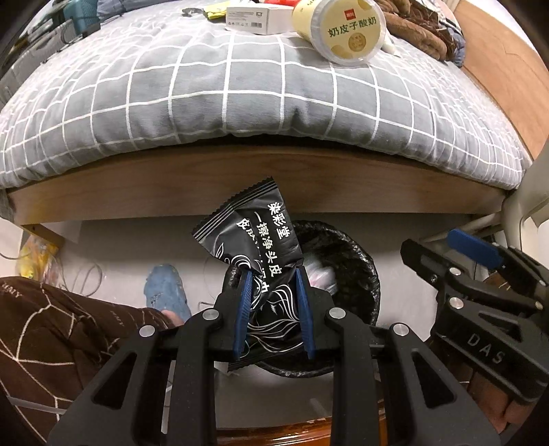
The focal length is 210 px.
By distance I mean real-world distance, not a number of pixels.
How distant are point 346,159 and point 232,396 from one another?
2.123 ft

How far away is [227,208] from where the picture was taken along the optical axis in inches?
4.92

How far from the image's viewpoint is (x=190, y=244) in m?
0.59

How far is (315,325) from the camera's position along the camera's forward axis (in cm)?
7.2

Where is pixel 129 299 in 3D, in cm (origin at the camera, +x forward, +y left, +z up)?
(50.4, 43.6, -22.5)

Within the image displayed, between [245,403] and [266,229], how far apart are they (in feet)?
2.02

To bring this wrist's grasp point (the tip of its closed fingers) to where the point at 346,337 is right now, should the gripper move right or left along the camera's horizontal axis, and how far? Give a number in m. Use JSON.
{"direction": "right", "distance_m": 0.025}

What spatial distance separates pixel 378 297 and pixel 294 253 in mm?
306

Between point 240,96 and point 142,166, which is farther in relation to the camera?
point 142,166

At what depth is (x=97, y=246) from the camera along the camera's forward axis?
0.54 meters

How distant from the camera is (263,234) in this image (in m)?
0.12

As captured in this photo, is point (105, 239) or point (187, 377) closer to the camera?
point (187, 377)

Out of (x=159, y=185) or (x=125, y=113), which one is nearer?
(x=125, y=113)

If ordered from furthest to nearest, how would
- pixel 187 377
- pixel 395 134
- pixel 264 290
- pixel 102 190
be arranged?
1. pixel 102 190
2. pixel 395 134
3. pixel 264 290
4. pixel 187 377

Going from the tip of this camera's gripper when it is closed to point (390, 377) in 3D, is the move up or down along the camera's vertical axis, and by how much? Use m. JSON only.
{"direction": "down", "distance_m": 0.017}

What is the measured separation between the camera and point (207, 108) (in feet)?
0.49

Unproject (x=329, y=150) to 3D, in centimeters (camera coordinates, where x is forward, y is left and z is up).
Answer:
(23.5, -6.7, 8.9)

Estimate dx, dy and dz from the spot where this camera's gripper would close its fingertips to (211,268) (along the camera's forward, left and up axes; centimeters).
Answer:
(44.3, 17.3, -8.7)

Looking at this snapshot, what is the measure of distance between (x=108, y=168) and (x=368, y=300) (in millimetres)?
469

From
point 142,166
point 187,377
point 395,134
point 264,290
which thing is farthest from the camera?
point 142,166

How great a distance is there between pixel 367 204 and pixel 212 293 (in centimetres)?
45.2

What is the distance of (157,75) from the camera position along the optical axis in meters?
0.13

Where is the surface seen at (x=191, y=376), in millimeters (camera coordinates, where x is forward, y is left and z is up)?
(46, 23, -43)

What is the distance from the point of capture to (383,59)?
18.3 centimetres

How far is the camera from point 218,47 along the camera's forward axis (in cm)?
14.4

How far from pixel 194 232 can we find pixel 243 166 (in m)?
0.15

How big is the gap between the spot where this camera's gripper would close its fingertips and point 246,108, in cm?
13.4
